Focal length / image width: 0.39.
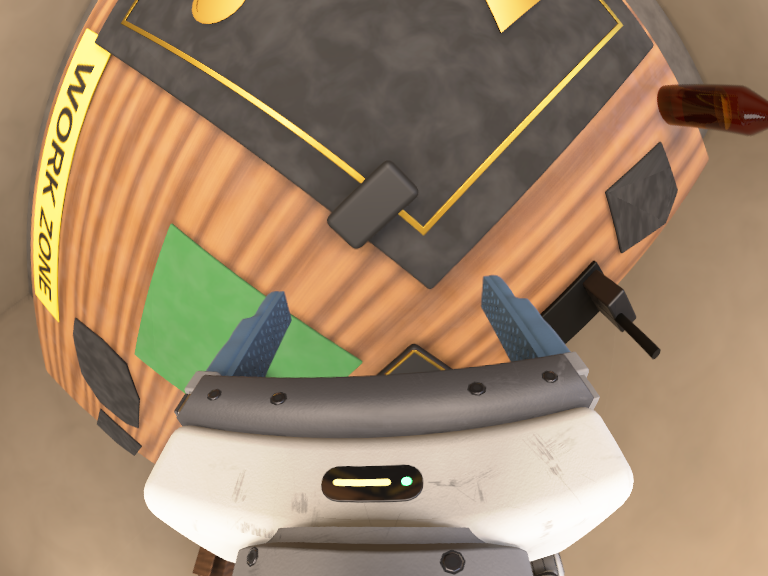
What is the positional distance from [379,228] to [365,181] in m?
0.054

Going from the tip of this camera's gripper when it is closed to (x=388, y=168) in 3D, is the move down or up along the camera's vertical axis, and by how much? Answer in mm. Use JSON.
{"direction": "up", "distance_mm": 128}

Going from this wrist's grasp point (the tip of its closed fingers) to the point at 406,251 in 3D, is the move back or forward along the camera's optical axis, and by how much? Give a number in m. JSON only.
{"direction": "forward", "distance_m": 0.194}

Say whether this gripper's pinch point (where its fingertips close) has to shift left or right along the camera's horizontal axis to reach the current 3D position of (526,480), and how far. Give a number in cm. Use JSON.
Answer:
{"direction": "right", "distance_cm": 2.7}

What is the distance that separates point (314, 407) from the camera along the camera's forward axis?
0.067 meters

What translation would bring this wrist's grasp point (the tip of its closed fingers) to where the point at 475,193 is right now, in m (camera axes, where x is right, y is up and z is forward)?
(0.108, 0.117, 0.161)

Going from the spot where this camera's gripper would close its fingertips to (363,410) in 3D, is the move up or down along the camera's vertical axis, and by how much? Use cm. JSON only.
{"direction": "down", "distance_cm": 2.3}

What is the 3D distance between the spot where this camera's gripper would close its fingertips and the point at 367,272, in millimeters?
223

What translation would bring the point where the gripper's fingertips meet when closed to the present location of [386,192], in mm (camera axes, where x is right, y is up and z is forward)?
(3, 105, 133)

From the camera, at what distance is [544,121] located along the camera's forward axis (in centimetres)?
28.1

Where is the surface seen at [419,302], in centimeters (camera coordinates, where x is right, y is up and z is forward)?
(4.9, -2.0, 40.4)

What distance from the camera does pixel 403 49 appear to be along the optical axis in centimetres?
25.0

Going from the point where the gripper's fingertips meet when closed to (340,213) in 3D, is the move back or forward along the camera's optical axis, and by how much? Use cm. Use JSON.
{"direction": "forward", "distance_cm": 14.6}

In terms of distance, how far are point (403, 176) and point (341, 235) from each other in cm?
9.4

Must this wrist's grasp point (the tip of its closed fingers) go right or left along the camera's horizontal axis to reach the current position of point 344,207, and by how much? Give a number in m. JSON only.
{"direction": "left", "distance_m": 0.042}

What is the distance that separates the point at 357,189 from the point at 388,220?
0.155ft

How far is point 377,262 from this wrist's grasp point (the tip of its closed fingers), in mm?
218

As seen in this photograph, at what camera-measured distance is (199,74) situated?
0.813 feet

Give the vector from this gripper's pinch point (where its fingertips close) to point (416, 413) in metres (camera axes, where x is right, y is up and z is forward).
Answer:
(0.008, -0.022, -0.101)

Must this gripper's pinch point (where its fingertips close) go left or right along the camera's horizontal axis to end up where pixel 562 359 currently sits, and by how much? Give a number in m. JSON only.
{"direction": "right", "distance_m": 0.051}
